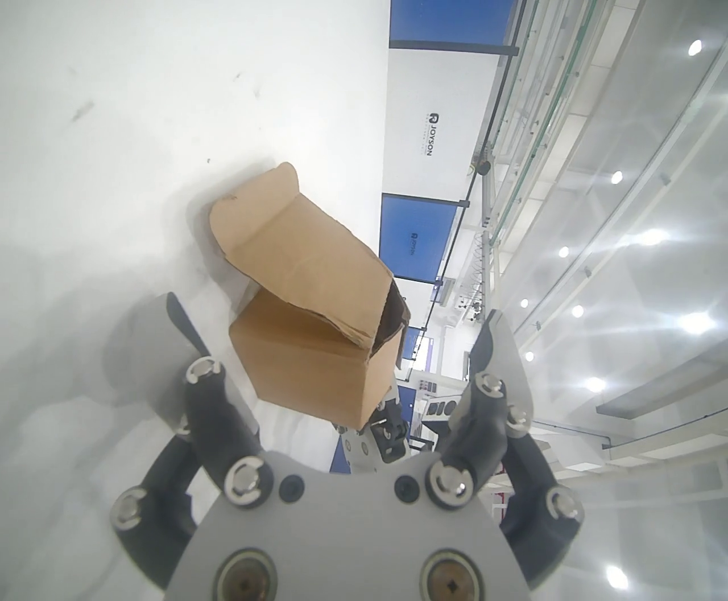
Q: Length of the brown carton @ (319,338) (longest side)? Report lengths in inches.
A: 5.9
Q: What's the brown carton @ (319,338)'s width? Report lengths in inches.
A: 3.9
